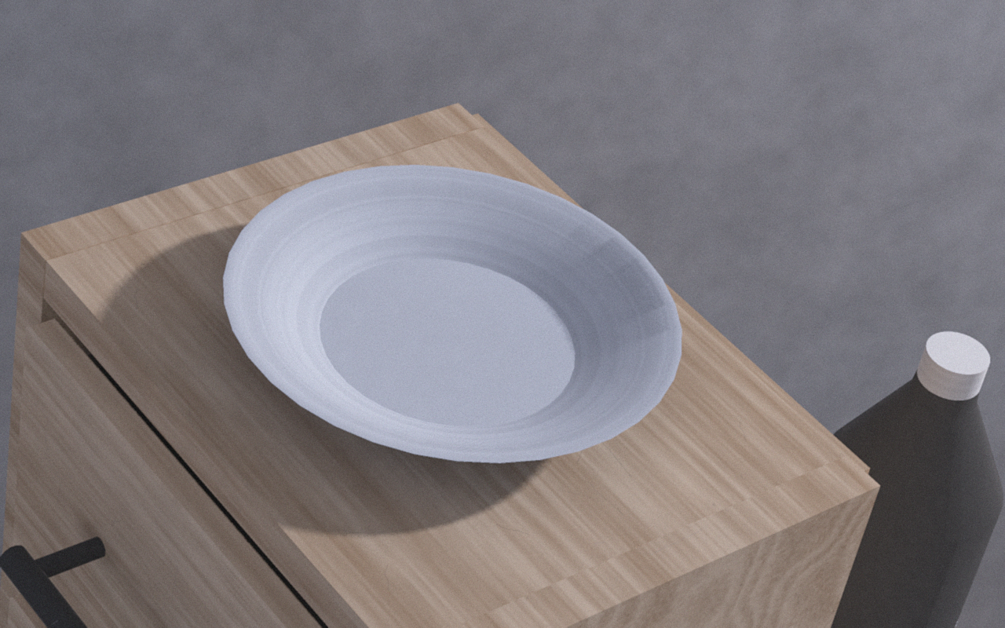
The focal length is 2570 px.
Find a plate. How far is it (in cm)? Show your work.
Location: (452, 313)
Endpoints: (224, 275), (681, 351)
Size in pixels = √((681 − 224)² + (351 − 275)²) = 463 px
True size ≈ 16.3 cm
Depth = focal length × true size ÷ size in pixels = 2570 × 16.3 ÷ 463 = 90.5 cm
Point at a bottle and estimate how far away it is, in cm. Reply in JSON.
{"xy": [924, 494], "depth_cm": 118.7}
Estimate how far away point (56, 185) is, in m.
1.391
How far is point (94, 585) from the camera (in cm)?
94.1
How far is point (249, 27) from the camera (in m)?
1.362
